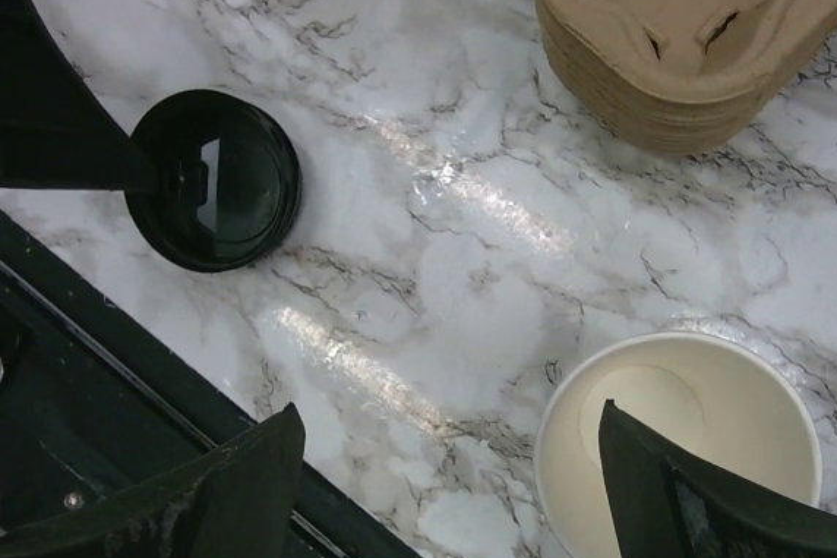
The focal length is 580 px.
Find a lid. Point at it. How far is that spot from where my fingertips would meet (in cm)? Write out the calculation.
Where the fingertips would meet: pixel (448, 423), depth ~ 14.9 cm
Lid: pixel (223, 205), depth ~ 31.8 cm
Forward = object depth - fingertip depth = 31.8 - 14.9 = 16.9 cm
Right of the fingertips ~ -13.2 cm
Down from the fingertips ~ -9.8 cm
Straight-line distance = sqrt(forward**2 + right**2 + down**2) = sqrt(16.9**2 + (-13.2)**2 + (-9.8)**2) = 23.6 cm
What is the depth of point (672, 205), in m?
0.287
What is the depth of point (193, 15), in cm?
33.6
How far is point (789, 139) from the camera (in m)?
0.277
